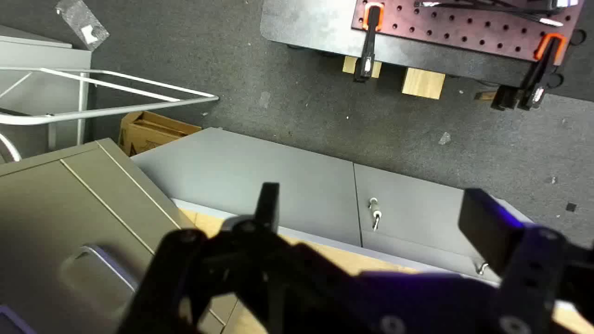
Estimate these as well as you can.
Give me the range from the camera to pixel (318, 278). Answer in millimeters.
87 mm
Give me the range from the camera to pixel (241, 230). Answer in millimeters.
119 mm
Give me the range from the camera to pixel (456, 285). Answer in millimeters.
93 mm
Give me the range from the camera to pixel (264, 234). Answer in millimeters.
121 mm
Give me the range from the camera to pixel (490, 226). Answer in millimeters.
133 mm
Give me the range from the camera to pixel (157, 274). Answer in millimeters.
97 mm
